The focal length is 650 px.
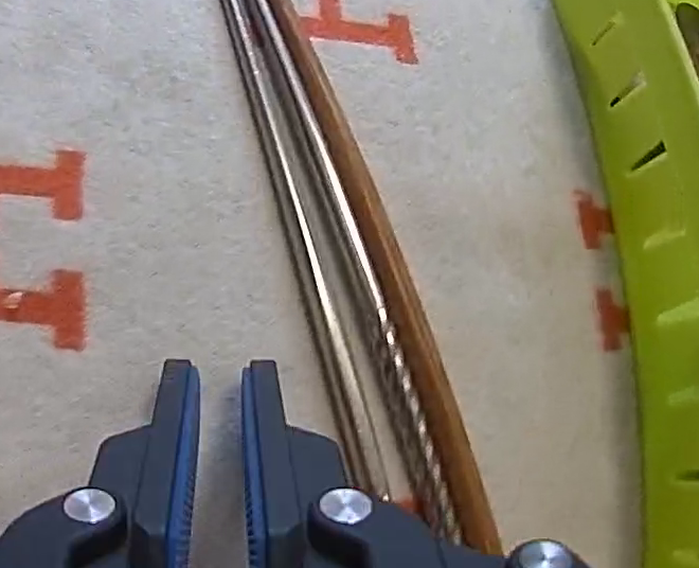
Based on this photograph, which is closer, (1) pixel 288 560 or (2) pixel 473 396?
(1) pixel 288 560

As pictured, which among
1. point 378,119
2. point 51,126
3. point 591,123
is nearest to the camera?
point 51,126

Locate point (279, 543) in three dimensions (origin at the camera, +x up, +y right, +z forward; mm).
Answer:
(-34, -8, 80)

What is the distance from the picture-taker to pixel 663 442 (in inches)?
6.07

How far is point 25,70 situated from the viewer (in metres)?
0.134

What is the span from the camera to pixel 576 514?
152 millimetres

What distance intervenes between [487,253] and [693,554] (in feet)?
0.314

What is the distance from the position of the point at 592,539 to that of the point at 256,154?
0.425 ft

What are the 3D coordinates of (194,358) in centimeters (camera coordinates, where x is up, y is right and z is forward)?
(-1.6, -3.2, 13.2)

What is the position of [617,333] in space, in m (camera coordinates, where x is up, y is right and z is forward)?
(-0.015, 0.074, 0.169)

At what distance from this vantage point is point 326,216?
149 mm

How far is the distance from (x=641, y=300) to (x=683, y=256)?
2.1 centimetres

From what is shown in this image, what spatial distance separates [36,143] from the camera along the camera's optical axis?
0.131m

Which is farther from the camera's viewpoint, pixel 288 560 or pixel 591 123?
pixel 591 123

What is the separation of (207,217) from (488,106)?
3.34 inches

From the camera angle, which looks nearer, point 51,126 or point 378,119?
point 51,126

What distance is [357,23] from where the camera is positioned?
0.546ft

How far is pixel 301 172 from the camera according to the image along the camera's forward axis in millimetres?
149

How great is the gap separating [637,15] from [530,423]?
109mm

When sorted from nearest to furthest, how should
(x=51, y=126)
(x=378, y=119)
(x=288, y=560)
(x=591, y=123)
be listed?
(x=288, y=560), (x=51, y=126), (x=378, y=119), (x=591, y=123)

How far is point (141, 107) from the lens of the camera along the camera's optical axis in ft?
0.464

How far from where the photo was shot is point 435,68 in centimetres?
17.1

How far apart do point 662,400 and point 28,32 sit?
18.7 centimetres
